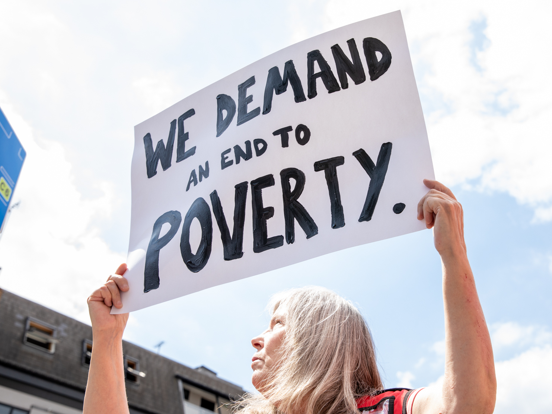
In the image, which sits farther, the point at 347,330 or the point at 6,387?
the point at 6,387

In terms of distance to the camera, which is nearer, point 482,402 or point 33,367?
point 482,402

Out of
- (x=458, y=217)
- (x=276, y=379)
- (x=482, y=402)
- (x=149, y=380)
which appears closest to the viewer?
(x=482, y=402)

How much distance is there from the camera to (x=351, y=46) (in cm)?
181

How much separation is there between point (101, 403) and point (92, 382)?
0.29 ft

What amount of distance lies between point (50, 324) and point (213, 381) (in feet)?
23.1

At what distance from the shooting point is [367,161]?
1.58m

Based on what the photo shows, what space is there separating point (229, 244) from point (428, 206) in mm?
739

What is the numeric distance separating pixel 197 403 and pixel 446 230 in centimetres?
1781

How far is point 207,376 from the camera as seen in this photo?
18306mm

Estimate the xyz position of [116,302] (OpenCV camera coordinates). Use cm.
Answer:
(-64, 38, 184)

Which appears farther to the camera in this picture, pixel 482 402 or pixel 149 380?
pixel 149 380

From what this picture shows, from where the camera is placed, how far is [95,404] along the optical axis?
1.65 metres

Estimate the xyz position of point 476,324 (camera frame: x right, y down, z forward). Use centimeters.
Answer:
(47, 28, 109)

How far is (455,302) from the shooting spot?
1115mm

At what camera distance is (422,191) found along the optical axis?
4.75 feet

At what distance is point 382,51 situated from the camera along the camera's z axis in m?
1.72

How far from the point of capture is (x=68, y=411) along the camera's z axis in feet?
41.8

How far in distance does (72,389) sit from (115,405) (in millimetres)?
13139

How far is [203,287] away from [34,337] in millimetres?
13814

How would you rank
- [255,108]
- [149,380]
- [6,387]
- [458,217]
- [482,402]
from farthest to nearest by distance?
[149,380]
[6,387]
[255,108]
[458,217]
[482,402]

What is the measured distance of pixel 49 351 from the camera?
43.5ft

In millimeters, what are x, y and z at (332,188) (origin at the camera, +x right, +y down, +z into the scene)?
(195, -63, 1596)
